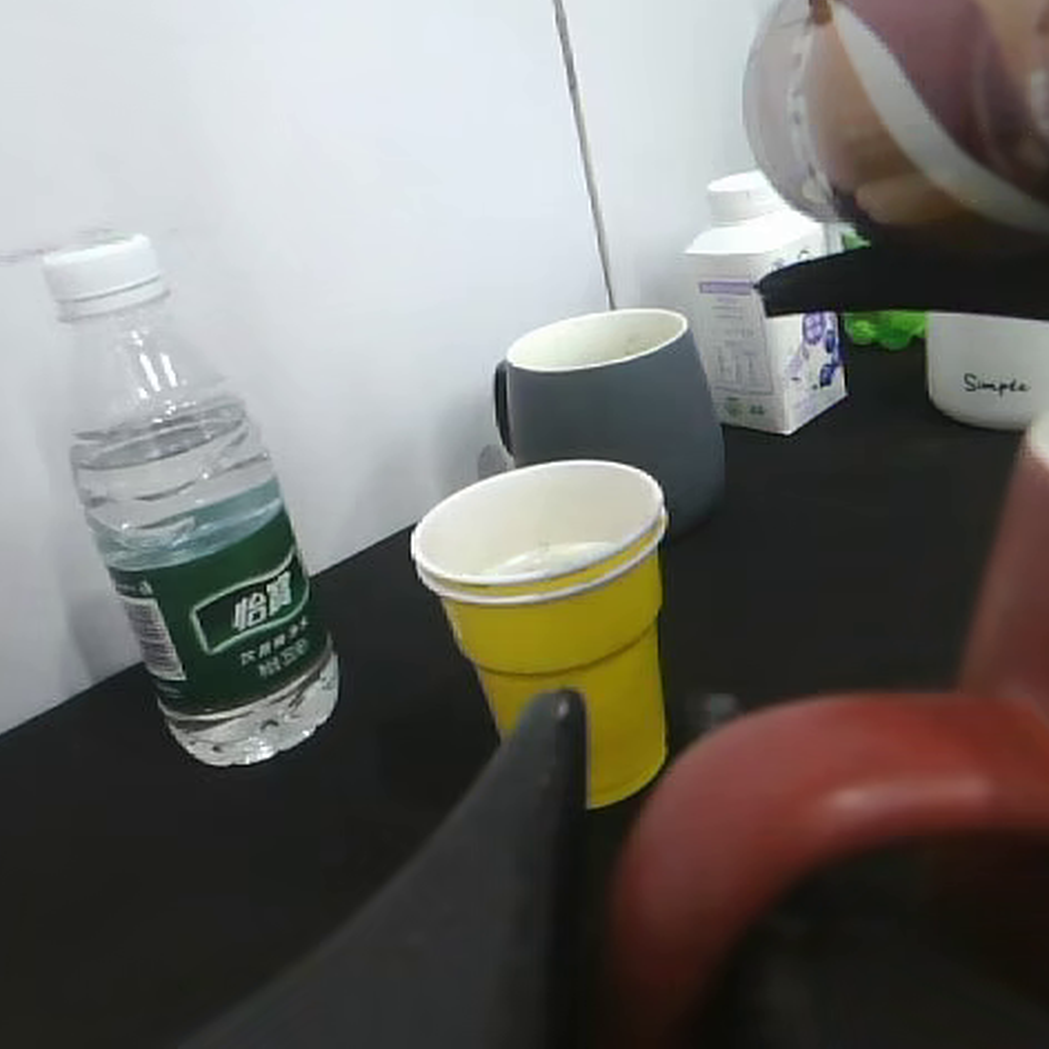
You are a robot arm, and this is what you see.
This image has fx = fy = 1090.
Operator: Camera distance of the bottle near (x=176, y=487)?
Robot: Around 33.7 cm
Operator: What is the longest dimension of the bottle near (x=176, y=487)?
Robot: Around 17.2 cm
